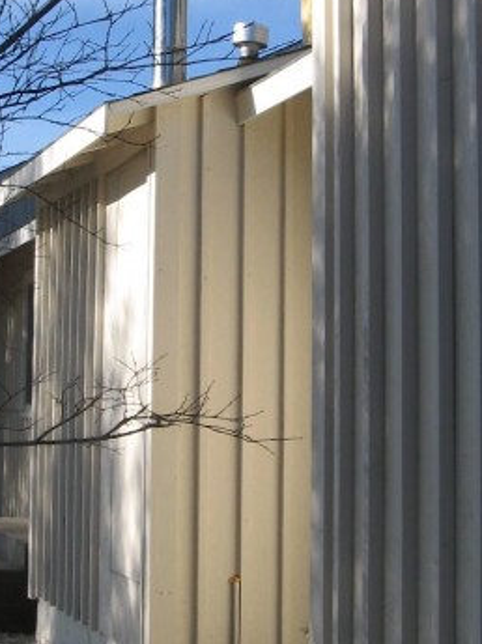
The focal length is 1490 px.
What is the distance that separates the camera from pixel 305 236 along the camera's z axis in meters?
7.44

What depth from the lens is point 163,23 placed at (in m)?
4.39

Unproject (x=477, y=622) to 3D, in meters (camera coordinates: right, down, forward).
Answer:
(0.56, 0.72, 3.73)

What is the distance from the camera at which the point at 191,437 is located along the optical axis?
23.7 ft

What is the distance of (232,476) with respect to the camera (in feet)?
23.8

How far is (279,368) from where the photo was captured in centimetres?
735

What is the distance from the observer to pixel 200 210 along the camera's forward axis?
7.30 metres

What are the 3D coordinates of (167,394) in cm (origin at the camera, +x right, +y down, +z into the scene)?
(-36, 35, 723)

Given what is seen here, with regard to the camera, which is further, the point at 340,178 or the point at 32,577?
the point at 32,577

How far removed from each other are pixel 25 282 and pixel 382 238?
9108 millimetres

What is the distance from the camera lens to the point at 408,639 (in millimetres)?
4083

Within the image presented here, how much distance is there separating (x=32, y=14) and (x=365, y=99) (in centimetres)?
158

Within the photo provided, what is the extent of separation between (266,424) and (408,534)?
10.5ft

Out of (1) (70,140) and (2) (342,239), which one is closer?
(2) (342,239)

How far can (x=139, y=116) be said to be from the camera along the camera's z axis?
7287 mm

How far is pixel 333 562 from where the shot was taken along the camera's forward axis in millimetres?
4554

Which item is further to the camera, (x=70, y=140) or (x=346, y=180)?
(x=70, y=140)

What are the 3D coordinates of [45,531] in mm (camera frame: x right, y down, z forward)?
(-1229, 1309, 9447)

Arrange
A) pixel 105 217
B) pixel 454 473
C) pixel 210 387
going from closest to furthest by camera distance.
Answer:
pixel 454 473 → pixel 210 387 → pixel 105 217

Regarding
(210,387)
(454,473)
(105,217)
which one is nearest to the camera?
(454,473)

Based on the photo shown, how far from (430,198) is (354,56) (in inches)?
29.8

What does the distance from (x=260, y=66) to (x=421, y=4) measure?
309cm

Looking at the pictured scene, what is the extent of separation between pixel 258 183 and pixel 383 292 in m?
3.15
